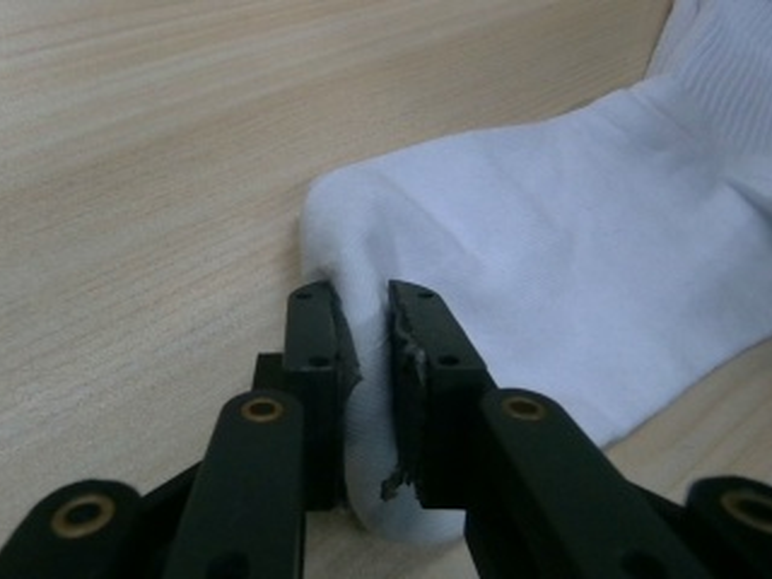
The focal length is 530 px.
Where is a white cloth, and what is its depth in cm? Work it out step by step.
Position in the image: (611, 230)
Edge pixels: (527, 125), (664, 404)
Apparent span = √((664 − 527)² + (404 − 125)²) = 311 px
Actual span ≈ 8.7 cm
Depth = focal length × actual span / apparent span = 530 × 8.7 / 311 = 14.8 cm
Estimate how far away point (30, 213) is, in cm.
11.1
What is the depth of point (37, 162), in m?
0.117
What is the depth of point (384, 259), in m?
0.102
